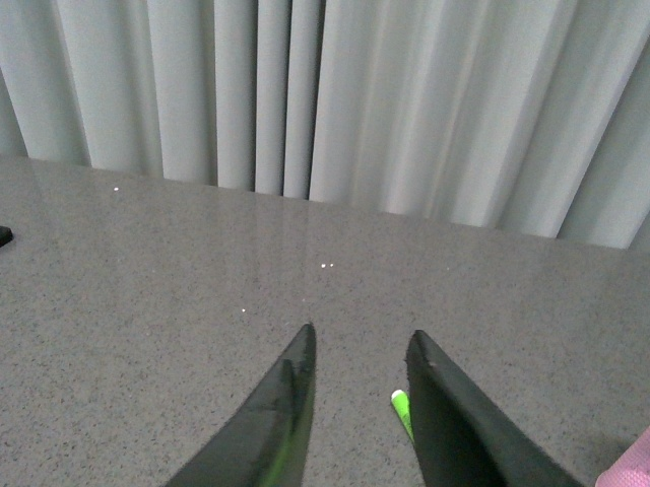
[request] Give me the range from the camera to the spot at pixel [132, 329].
[reply] 0.417 metres.
[request] Please tell me the depth of the spot at pixel [589, 330] as seen from the camera.
[reply] 0.474 metres.
[request] Taking the spot at pixel [158, 447] as the reference, how far behind it is the spot at pixel [37, 111] in depth?
[reply] 0.388 metres.
